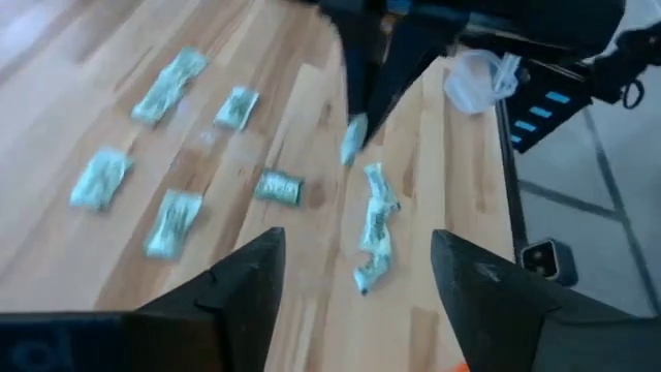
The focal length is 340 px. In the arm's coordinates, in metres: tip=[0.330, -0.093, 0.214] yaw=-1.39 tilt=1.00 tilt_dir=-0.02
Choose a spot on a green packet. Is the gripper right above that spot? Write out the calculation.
Green packet: pixel (279, 187)
Where the gripper would land: (270, 355)
Error right in the picture ≈ -0.010 m, after correcting for the viewing angle (in raw pixels, the point is right of the landing spot)
Error up in the picture ≈ 0.157 m
Picture right, in the arm's axes = (cos(yaw), sin(yaw)) = (cos(-1.39), sin(-1.39)) = (0.180, -0.984)
Picture up, in the arm's axes = (-sin(yaw), cos(yaw)) = (0.984, 0.180)
Move = error right * picture right + error up * picture up = -0.010 * (0.180, -0.984) + 0.157 * (0.984, 0.180) = (0.153, 0.038) m
Target = tip + move = (0.330, -0.093) + (0.153, 0.038) = (0.483, -0.055) m
Distance to move = sqrt(0.153^2 + 0.038^2) = 0.158 m
Lined up (within 0.02 m)? 0.158 >= 0.02, so no
